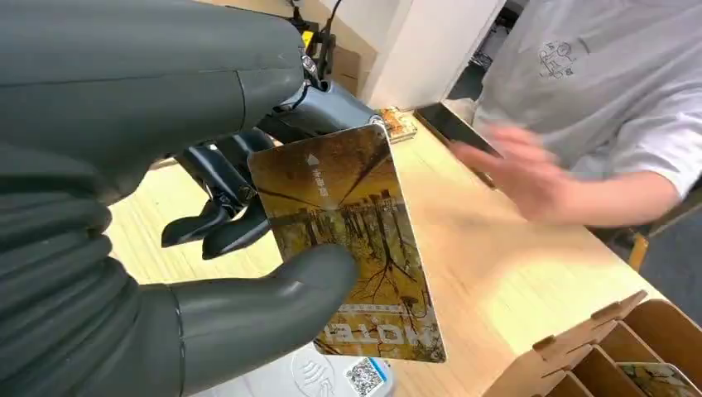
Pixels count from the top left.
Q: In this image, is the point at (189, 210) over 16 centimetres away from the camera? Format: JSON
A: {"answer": true}
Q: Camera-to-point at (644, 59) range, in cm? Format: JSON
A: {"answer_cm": 47.4}
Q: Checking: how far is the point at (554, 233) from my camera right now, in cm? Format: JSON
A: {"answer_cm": 48.5}
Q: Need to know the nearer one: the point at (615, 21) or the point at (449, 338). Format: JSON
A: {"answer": "point at (449, 338)"}
